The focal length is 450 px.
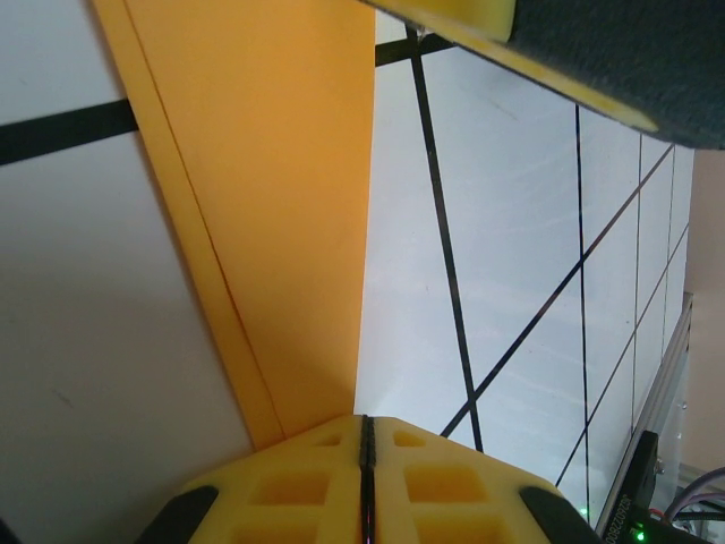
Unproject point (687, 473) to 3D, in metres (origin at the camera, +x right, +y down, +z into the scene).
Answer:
(0.450, 0.274, 0.612)

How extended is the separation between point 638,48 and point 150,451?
84mm

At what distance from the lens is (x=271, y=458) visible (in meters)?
0.071

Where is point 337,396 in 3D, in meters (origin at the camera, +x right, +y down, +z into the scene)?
(-0.005, 0.025, 0.092)

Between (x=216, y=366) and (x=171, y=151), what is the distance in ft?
0.111

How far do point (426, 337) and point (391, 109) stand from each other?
5.6 centimetres

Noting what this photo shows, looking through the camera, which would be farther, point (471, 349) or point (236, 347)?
point (471, 349)

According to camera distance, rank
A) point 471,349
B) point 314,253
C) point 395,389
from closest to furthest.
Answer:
point 314,253 → point 395,389 → point 471,349

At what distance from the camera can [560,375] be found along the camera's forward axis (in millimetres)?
198

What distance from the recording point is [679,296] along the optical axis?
436 millimetres

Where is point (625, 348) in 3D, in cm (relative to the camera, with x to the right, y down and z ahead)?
(17.2, 4.8, 28.8)

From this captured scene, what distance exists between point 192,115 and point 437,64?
0.065 m

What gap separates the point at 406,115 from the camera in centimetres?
9.8

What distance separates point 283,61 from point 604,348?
0.241 meters

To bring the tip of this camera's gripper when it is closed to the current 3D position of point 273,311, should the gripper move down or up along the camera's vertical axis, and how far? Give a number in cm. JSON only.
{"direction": "up", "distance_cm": 2.8}

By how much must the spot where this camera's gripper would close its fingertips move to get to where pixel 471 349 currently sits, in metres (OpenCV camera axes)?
(0.032, -0.012, 0.040)

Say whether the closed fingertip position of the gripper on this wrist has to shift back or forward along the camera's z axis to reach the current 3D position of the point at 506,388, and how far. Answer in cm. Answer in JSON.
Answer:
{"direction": "forward", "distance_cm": 6.3}

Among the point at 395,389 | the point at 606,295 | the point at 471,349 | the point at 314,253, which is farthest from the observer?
the point at 606,295

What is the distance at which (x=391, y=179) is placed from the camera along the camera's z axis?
9.8cm

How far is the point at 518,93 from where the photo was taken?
5.33 inches

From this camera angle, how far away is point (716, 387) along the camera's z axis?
1.775ft

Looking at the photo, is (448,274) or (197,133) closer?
(197,133)

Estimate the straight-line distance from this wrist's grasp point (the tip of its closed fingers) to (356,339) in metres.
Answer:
0.021

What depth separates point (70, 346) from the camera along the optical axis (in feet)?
0.185

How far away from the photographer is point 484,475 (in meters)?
0.066

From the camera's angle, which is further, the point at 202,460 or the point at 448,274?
the point at 448,274

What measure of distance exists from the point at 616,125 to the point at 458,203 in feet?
0.476
